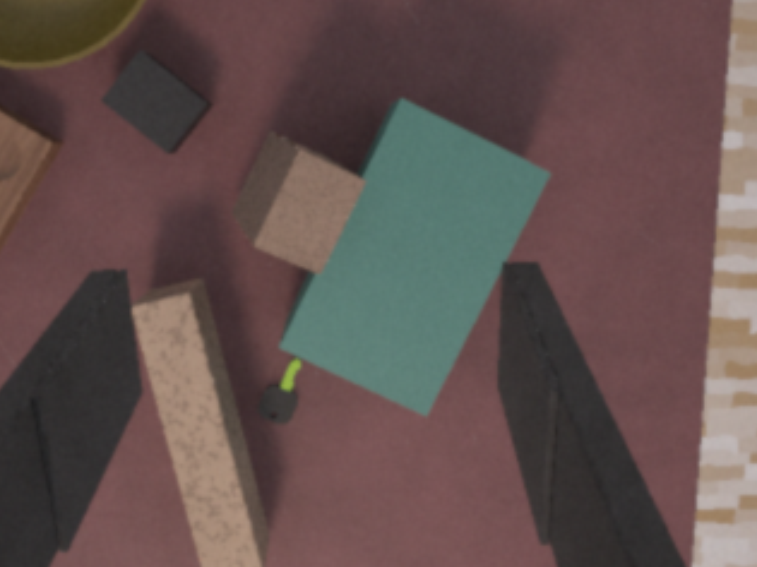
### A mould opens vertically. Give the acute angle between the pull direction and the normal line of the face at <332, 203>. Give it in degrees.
16 degrees

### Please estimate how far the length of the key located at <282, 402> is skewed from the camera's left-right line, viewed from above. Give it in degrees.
66 degrees

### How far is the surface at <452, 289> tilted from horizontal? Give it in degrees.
0 degrees

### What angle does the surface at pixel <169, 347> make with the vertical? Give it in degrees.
90 degrees

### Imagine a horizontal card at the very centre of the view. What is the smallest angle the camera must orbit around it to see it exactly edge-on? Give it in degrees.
79 degrees

